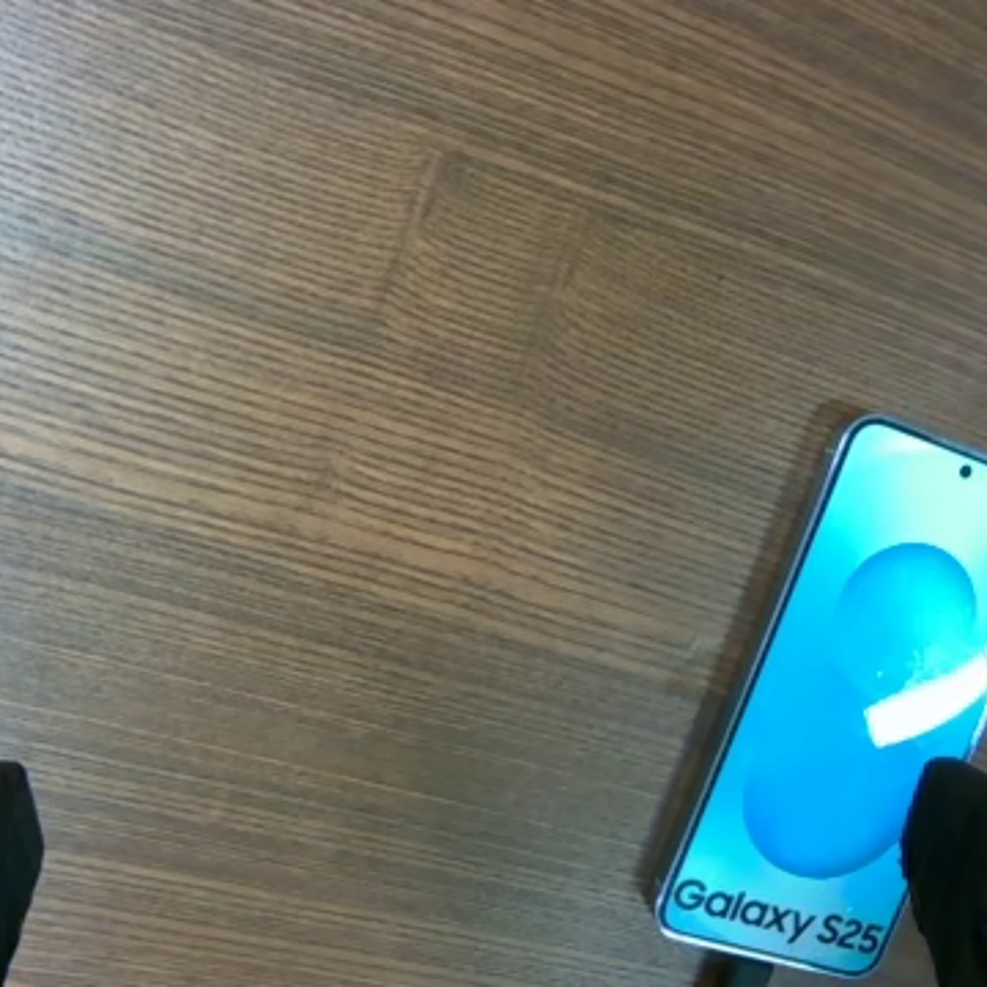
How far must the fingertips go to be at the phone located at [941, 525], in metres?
Distance is 0.185 metres.
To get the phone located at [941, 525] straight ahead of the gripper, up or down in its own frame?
Move down.
